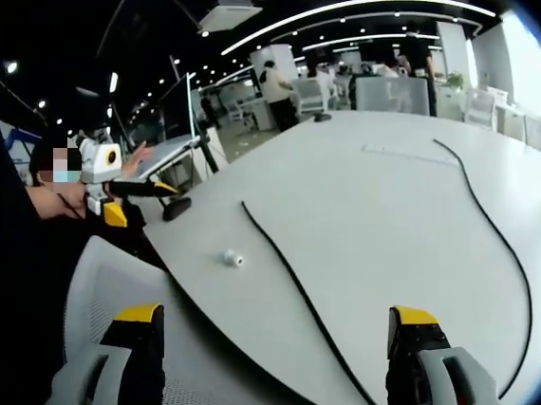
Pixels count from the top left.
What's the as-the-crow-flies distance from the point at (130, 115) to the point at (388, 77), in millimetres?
about 5308 millimetres
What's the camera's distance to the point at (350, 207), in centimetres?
about 35.6 centimetres
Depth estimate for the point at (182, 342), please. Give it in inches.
about 8.0 inches
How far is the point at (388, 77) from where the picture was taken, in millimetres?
about 841 millimetres
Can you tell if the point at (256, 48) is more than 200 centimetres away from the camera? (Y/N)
Y
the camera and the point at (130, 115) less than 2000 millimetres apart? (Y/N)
N
